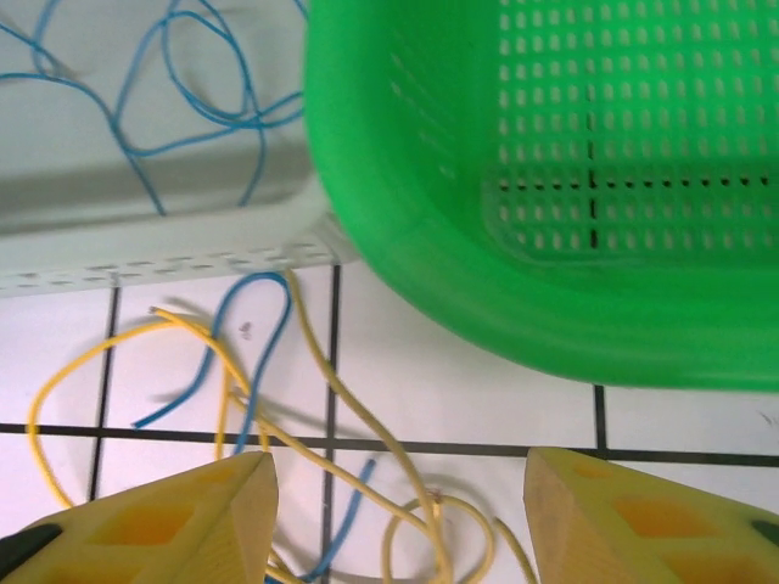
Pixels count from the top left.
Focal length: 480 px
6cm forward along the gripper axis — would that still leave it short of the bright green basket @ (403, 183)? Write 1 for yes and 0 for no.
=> 0
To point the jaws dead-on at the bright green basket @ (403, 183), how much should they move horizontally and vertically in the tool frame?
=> Move 0.1cm right and 4.9cm up.
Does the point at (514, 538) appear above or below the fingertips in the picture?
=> The point at (514, 538) appears below the fingertips in the picture.
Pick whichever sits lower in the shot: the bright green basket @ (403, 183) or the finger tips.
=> The finger tips are lower in the shot.
